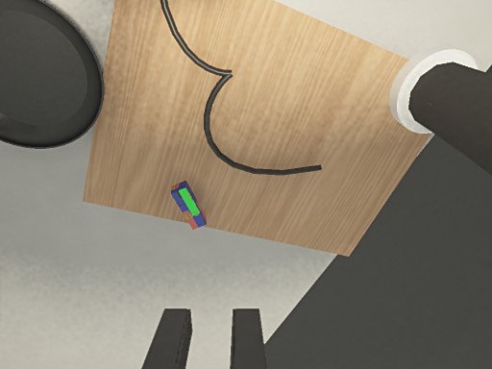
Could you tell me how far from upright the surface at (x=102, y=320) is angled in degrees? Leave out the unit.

90

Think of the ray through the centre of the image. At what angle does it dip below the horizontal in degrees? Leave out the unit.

57

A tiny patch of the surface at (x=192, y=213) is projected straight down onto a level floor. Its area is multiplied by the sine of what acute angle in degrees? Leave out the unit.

89

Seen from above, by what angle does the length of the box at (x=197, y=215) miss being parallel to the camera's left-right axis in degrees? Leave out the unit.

70

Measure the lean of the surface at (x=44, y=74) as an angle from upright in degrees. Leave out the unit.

90

